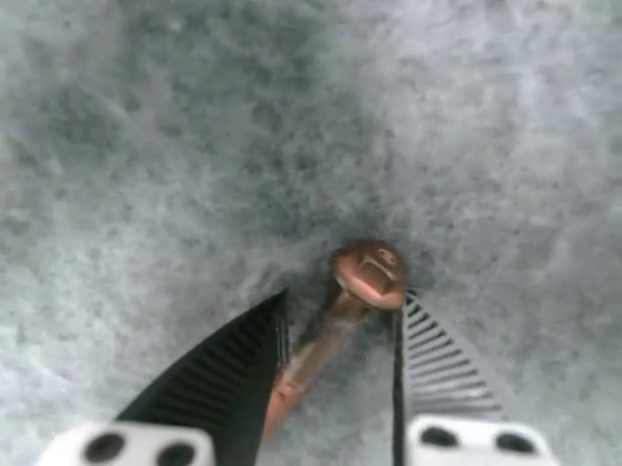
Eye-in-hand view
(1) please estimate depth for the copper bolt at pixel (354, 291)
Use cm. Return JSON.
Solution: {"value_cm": 11.1}
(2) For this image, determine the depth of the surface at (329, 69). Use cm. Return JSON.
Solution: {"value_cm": 9.7}
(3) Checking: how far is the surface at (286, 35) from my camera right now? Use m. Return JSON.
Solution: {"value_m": 0.095}
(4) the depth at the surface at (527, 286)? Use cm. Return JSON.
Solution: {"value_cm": 11.5}
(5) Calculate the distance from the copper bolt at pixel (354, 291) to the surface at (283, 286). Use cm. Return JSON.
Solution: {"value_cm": 2.1}
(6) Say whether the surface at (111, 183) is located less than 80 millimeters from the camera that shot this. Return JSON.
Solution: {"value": false}
